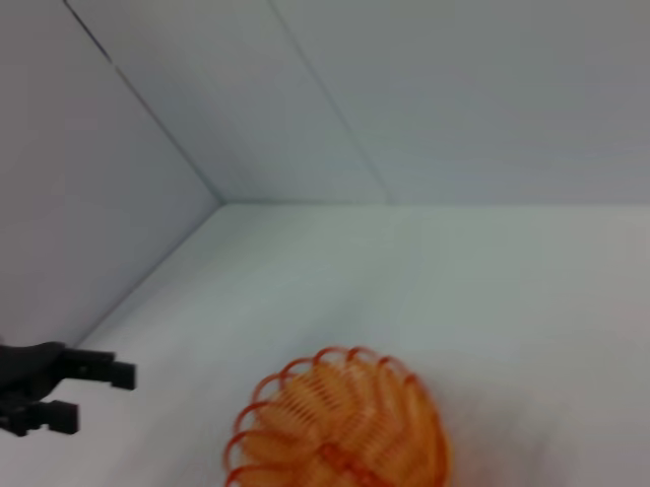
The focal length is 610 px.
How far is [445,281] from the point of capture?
1.606 feet

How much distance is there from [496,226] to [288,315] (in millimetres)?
209

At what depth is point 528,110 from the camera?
42.6cm

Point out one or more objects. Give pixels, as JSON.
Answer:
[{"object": "basket", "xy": [340, 427]}]

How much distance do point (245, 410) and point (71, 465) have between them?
236 mm

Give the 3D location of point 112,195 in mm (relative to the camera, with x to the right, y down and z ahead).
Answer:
(-285, -65, 805)

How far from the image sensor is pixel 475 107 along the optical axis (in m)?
0.454

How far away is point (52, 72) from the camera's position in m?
0.744

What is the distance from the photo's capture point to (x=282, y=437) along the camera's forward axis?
412 mm

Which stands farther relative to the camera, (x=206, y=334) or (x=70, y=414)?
(x=206, y=334)

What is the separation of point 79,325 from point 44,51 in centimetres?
34.2

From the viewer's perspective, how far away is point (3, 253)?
73.8 cm

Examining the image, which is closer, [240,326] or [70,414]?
[70,414]

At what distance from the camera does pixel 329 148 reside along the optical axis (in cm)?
61.8

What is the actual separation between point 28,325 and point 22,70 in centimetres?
30.7

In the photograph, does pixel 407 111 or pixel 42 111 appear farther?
pixel 42 111

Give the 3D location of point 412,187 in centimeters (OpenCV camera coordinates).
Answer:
(7.7, -5.5, 58.4)

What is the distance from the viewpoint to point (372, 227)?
2.025 feet
